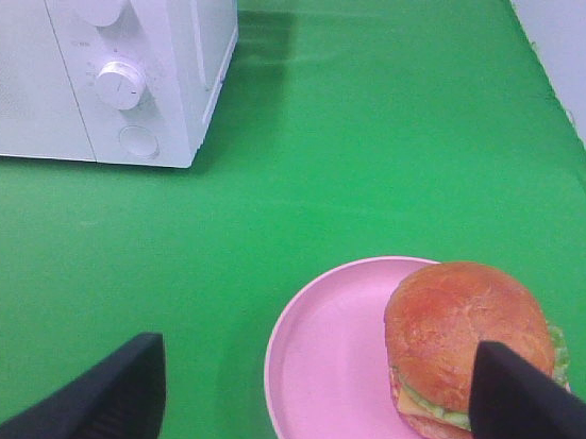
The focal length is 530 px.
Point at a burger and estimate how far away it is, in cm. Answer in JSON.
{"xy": [468, 344], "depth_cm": 30.6}
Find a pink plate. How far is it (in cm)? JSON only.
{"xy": [335, 394], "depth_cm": 37.3}
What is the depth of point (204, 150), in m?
0.572
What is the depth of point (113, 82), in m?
0.443
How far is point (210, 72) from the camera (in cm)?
57.3
